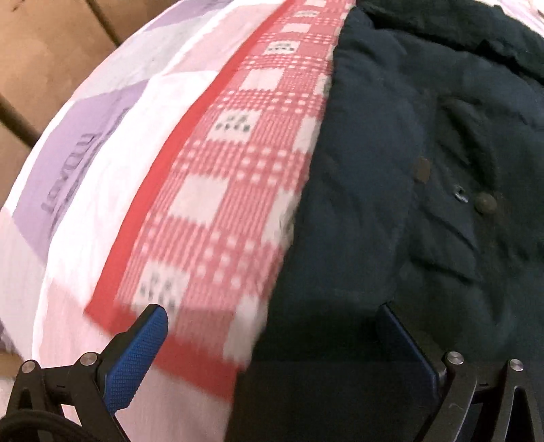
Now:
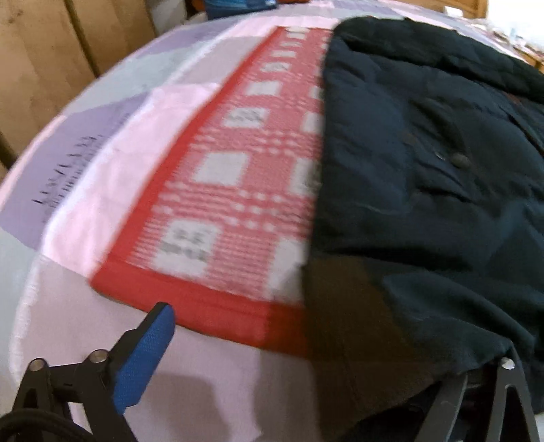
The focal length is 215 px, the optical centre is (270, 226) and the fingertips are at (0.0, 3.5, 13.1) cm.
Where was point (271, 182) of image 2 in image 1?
[245, 223]
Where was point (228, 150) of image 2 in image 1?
[207, 174]
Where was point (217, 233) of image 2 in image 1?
[185, 282]
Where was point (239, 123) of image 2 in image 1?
[224, 134]
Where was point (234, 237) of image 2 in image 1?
[199, 289]
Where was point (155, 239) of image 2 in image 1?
[133, 280]
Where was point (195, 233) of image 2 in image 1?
[166, 278]
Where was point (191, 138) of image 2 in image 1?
[175, 152]
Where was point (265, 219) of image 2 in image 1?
[232, 271]
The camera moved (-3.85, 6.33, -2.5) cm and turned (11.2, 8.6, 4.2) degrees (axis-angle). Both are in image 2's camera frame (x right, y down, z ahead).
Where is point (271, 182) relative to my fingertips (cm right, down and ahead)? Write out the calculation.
Same point in image 1: (245, 223)
Lens distortion: small
Without the rotation = (245, 223) rotated by (-11.2, -8.6, -4.2) degrees = (212, 269)
Shift in y = 269 - 182 = 87 px
Pixels from centre = 269 - 226 = 43 px
Depth = (focal length × move down - pixels from centre × move ahead) / shift = (215 × 6.33 - 43 × (-2.5)) / 87 = (1360.95 - (-107.5)) / 87 = 1468.45 / 87 = 16.9 cm
Right of the camera = (x - centre x) × depth / focal length = (271 - 270) × 16.9 / 215 = 0.1 cm
Down from the camera = (y - centre y) × depth / focal length = (182 - 226) × 16.9 / 215 = -3.5 cm
From the fingertips = (right, down, depth) - fingertips = (0.1, -3.5, 16.9) - (0.0, 3.5, 13.1) = (0.1, -7.0, 3.8) cm
Between the fingers? no
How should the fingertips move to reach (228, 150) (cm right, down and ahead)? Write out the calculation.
Same point in image 1: (207, 174)
Lens distortion: small
Without the rotation = (207, 174) rotated by (-11.2, -8.6, -4.2) degrees = (170, 221)
Shift in y = 221 - 150 = 71 px
Pixels from centre = 221 - 226 = -5 px
Depth = (focal length × move down - pixels from centre × move ahead) / shift = (215 × 6.33 - (-5) × (-2.5)) / 71 = (1360.95 - 12.5) / 71 = 1348.45 / 71 = 19.0 cm
Right of the camera ≈ -3.9 cm
Down from the camera ≈ -7.1 cm
From the fingertips = (right, down, depth) - fingertips = (-3.9, -7.1, 19.0) - (0.0, 3.5, 13.1) = (-3.9, -10.6, 5.9) cm
Between the fingers? no
